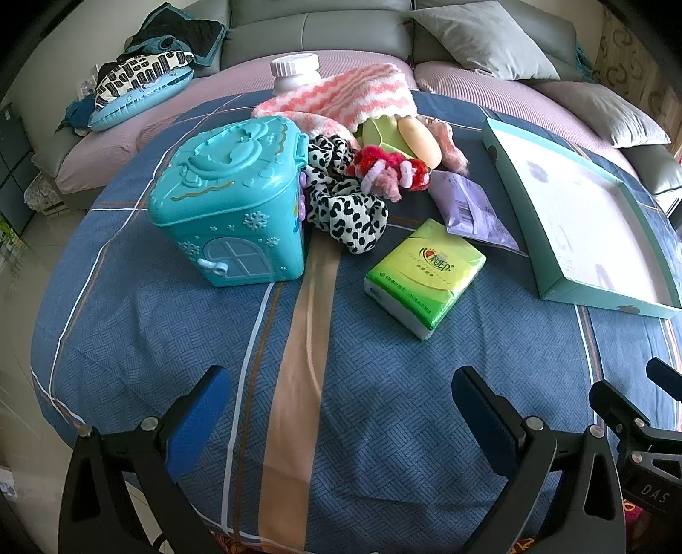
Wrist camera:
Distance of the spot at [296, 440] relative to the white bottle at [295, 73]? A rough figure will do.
30 cm.
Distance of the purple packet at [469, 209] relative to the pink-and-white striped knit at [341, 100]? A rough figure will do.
13 cm.
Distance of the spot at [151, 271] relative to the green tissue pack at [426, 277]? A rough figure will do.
19 cm.
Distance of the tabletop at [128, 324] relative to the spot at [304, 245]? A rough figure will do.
14 cm.
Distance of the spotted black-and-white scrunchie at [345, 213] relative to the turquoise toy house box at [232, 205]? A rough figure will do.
6 cm.
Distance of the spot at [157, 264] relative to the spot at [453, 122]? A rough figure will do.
36 cm.
